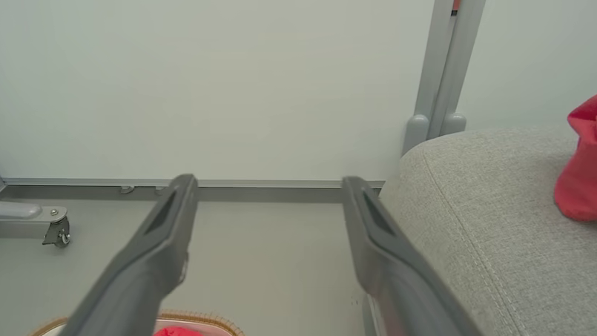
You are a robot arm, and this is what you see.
Question: Between the point at 39,238 and the point at 569,21, what's the distance? Measure in meters. Round it.
Answer: 1.10 m

Question: I'd like the distance from the camera to the point at 159,174. Measure in meters. Round it.
Answer: 0.79 m

Question: From this vantage point, how far off is the point at 569,21? Measure in meters. Round it.
Answer: 0.63 m

Question: Less than 1.4 m from the camera: is that where the point at 39,238 is? Yes or no?
Answer: Yes

